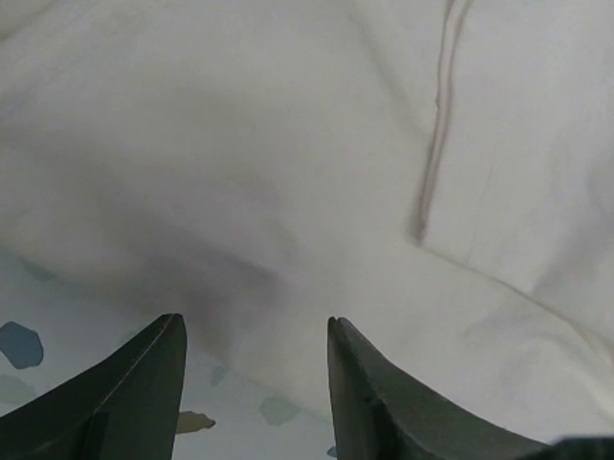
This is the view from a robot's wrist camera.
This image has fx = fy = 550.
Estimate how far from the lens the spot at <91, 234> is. Somewhere near 0.153 m.
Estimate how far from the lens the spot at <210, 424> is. Somewhere near 0.181 m.
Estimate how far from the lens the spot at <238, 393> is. Somewhere near 0.181 m.
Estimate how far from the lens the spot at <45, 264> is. Somewhere near 0.151 m.
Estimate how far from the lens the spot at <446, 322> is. Somewhere near 0.199 m.
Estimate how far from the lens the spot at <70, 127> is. Somewhere near 0.144 m.
